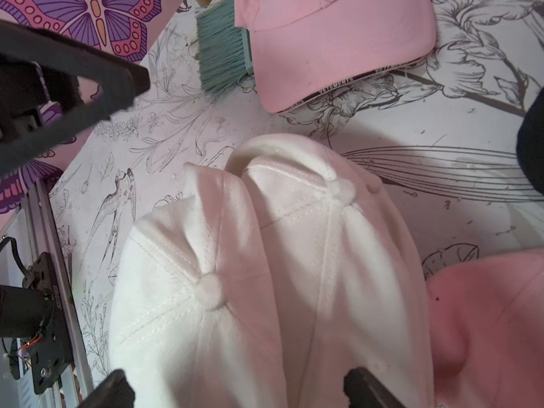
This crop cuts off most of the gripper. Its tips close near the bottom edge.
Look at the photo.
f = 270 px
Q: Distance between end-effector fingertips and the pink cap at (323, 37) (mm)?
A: About 251 mm.
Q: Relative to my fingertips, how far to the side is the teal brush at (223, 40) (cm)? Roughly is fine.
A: 2 cm to the left.
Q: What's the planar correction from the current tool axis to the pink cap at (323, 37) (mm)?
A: 70 mm to the right, 120 mm up.
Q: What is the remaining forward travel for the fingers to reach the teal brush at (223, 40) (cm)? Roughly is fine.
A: About 34 cm.
